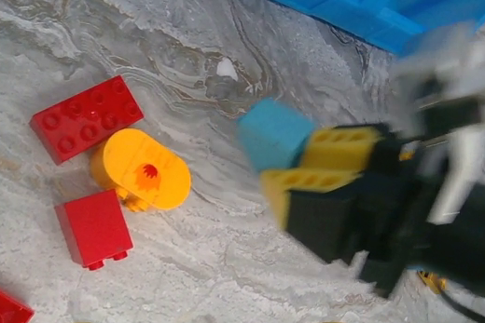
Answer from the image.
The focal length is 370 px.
To be in the horizontal centre of the wrist-camera image, the round yellow lego at (149, 177) would need to be nudged to the right.
Moving the round yellow lego at (149, 177) over to the small blue brick at (274, 132) requires a horizontal shift in the frame to the right.
